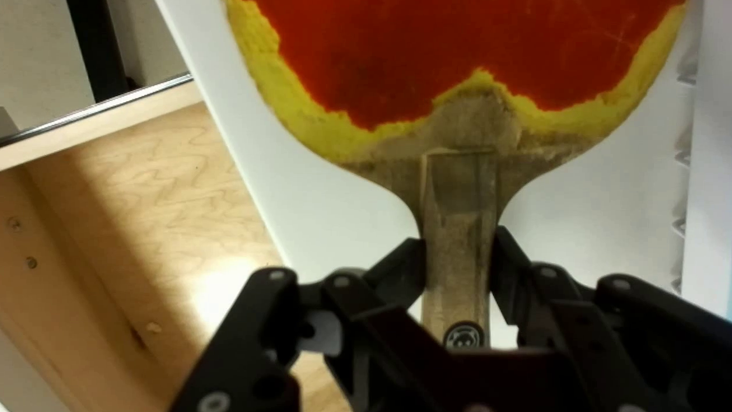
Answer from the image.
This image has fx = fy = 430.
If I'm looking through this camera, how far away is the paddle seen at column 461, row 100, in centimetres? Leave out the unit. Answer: 13.9
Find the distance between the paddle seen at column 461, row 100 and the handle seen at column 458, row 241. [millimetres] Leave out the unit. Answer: 48
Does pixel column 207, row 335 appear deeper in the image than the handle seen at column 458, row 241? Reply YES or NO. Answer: YES
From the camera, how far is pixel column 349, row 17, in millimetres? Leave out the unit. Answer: 127
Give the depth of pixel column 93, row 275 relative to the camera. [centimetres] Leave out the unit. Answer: 38.9
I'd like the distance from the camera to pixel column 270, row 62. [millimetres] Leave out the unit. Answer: 131
